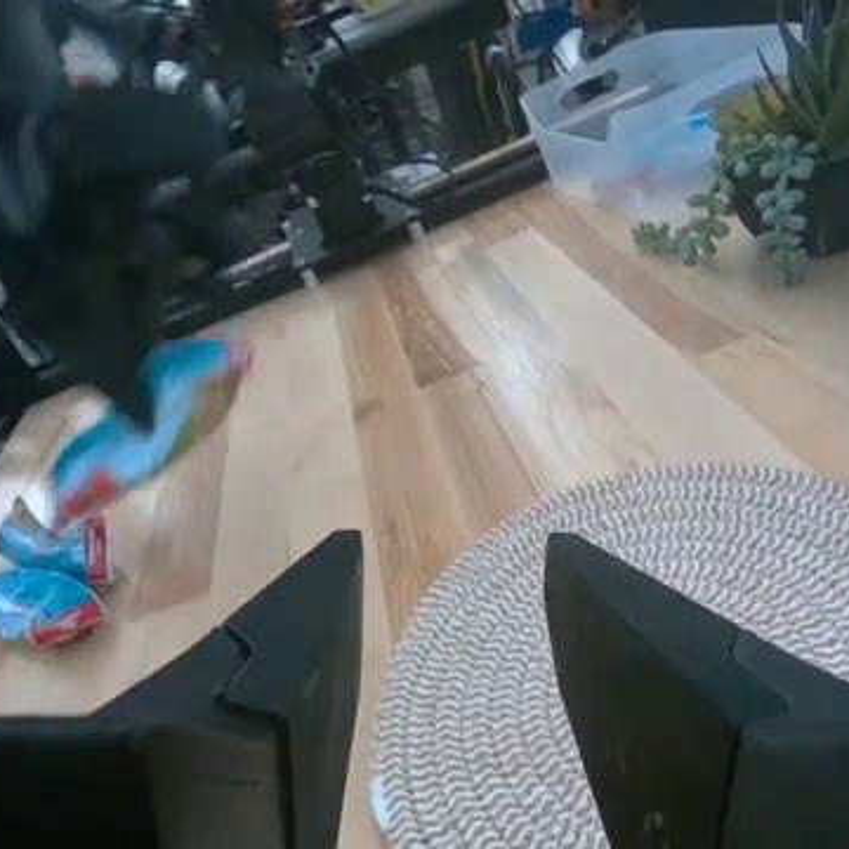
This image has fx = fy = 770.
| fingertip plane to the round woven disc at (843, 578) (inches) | 4.3 |
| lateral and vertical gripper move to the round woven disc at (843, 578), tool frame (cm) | right by 13.2; down by 7.0 |
